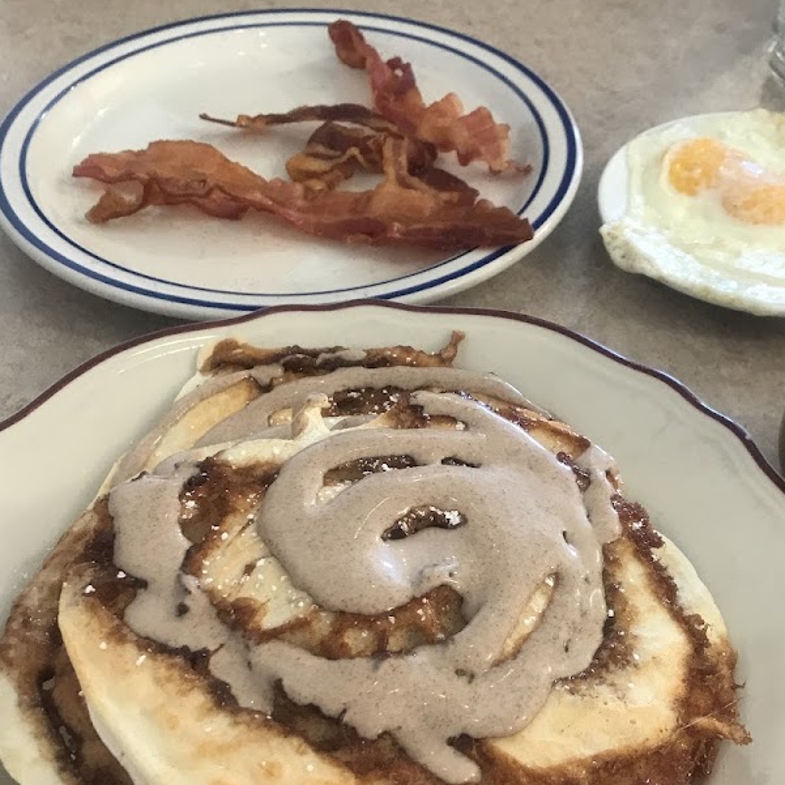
Exceeds 80 millimetres in width: the cream cheese glaze swirl at pixel <395, 557>?

yes

